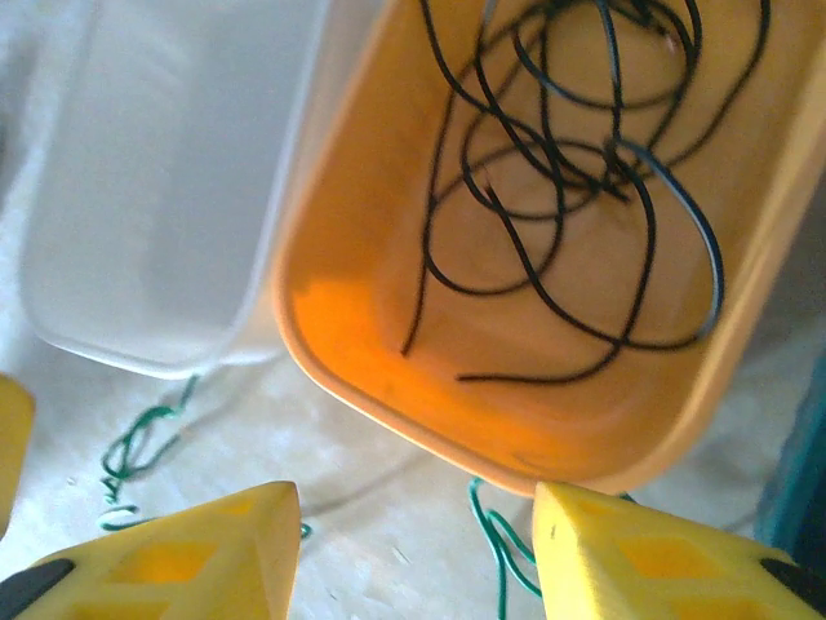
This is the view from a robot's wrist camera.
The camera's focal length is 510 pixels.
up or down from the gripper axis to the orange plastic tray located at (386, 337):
Down.
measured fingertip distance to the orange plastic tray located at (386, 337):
15.7 centimeters.
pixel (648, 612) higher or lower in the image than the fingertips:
Lower.
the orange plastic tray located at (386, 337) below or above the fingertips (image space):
Above.
